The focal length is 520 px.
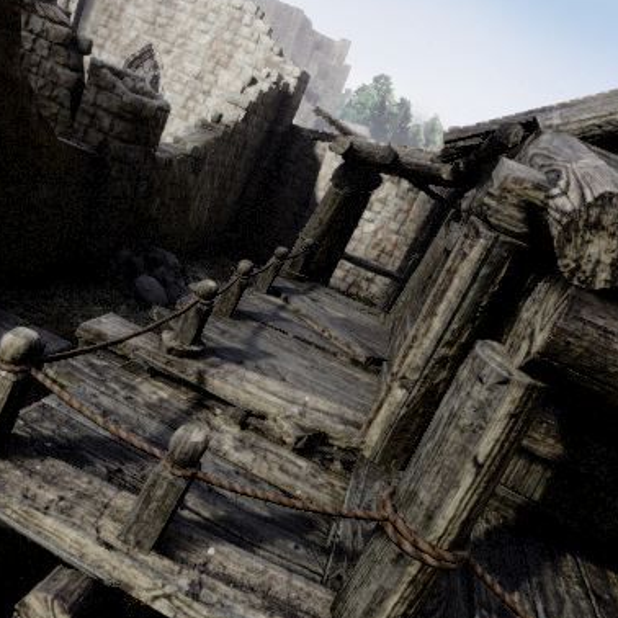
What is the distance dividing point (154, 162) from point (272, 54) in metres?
9.24

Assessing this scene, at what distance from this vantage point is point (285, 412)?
15.5ft

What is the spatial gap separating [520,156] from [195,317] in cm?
330

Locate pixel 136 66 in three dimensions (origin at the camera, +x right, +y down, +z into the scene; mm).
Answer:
(-7109, -10046, 21661)

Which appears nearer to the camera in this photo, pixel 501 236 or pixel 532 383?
pixel 532 383

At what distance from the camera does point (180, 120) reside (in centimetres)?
2136

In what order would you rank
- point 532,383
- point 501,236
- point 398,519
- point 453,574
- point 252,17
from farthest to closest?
point 252,17 > point 501,236 > point 453,574 > point 398,519 > point 532,383

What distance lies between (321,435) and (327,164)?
18.2 meters

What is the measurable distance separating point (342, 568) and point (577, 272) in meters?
2.29

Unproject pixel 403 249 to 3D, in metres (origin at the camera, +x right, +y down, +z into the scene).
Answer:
(4.07, -2.57, 22.38)

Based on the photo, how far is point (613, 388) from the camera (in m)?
2.35

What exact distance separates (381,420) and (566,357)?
2.38 metres

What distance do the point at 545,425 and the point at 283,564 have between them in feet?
8.53

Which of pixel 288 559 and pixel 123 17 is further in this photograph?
pixel 123 17

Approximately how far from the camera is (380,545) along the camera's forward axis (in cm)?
273

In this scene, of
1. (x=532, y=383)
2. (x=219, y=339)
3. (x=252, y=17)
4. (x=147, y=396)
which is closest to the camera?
(x=532, y=383)

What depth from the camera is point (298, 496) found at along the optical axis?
4.13 metres

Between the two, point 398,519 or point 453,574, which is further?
point 453,574

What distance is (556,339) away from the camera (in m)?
2.35

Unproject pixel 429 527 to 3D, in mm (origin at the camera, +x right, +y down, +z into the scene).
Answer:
(594, 1073, 2575)

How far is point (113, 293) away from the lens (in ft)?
40.8

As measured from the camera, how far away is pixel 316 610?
2851 mm

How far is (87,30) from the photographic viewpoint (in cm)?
2160
